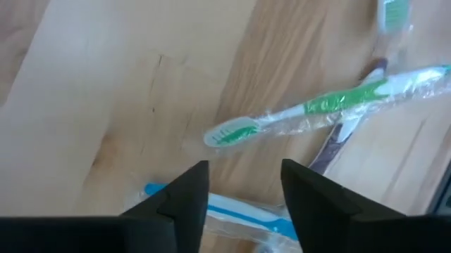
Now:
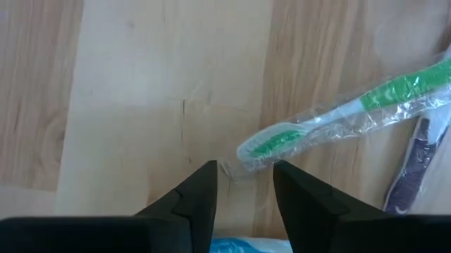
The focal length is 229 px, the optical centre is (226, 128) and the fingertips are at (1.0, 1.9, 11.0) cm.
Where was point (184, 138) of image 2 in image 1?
[153, 90]
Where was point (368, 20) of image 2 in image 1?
[322, 37]
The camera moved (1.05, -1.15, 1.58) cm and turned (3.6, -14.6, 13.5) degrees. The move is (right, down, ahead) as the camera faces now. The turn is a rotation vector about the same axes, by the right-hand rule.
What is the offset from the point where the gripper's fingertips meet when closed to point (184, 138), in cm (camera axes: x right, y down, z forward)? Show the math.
Match in image 1: (153, 90)
Lens distortion: small
Corrected for the turn = (153, 90) rotated by (-3.6, 14.6, -13.5) degrees = (209, 117)
Shift in x = 209 - 184 = 25 px
Pixels from centre = 209 - 226 = -17 px
Depth = (focal length * move right - pixels from centre * move ahead) / shift = (229 * 1.05 - (-17) * 1.58) / 25 = (240.45 - (-26.86)) / 25 = 267.31 / 25 = 10.7 cm
Right of the camera = (x - centre x) * depth / focal length = (184 - 226) * 10.7 / 229 = -2.0 cm
Down from the camera = (y - centre y) * depth / focal length = (138 - 128) * 10.7 / 229 = 0.5 cm
Offset = (right, down, depth) - fingertips = (-2.0, 0.5, 10.7) - (1.0, 1.9, 11.0) = (-3.0, -1.4, -0.3) cm
Would closing now pinch that exact spot? maybe
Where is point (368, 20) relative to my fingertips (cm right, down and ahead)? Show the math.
Match in image 1: (322, 37)
Lens distortion: small
Corrected for the turn = (322, 37) rotated by (-3.6, 14.6, -13.5) degrees = (369, 13)
Shift in y = 13 - 20 = -7 px, too small to triangulate
Estimated depth ≈ 11.7 cm
Right of the camera = (x - centre x) * depth / focal length = (368 - 226) * 11.7 / 229 = 7.3 cm
Down from the camera = (y - centre y) * depth / focal length = (20 - 128) * 11.7 / 229 = -5.5 cm
Offset = (right, down, depth) - fingertips = (7.3, -5.5, 11.7) - (1.0, 1.9, 11.0) = (6.3, -7.4, 0.7) cm
Would closing now pinch that exact spot? no
